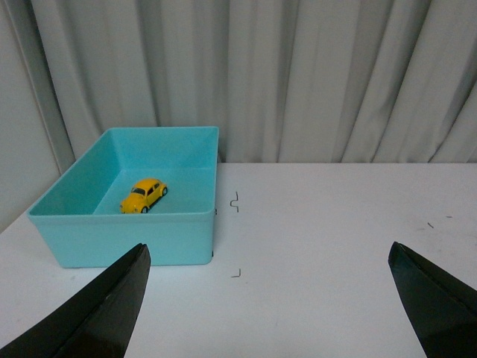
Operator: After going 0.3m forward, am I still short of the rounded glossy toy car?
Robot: Yes
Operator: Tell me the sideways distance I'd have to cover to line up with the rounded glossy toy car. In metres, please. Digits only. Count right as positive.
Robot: -0.164
